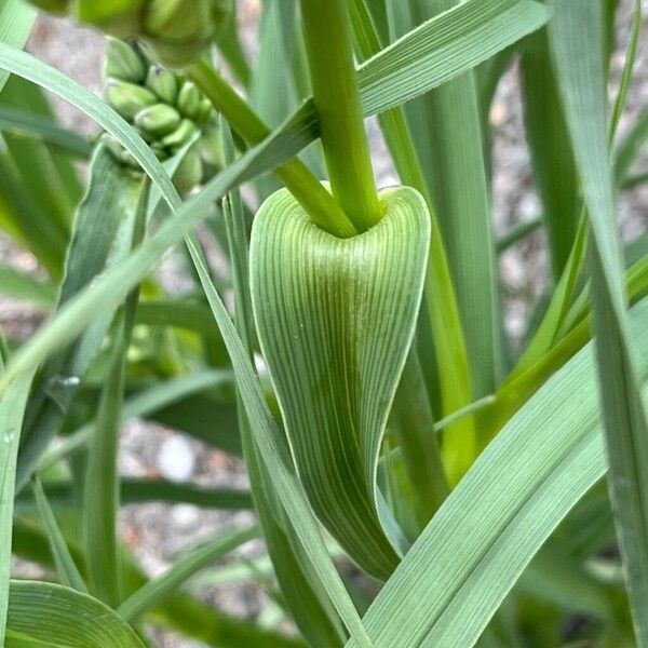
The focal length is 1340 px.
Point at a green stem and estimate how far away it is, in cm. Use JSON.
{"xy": [256, 135], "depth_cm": 22.0}
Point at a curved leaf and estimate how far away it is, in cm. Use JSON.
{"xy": [341, 350], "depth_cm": 22.8}
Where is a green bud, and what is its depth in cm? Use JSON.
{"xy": [127, 97], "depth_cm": 28.2}
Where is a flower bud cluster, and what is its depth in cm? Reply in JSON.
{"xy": [158, 108], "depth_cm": 28.2}
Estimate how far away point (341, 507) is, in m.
0.24
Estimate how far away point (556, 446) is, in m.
0.24
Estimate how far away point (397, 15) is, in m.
0.27
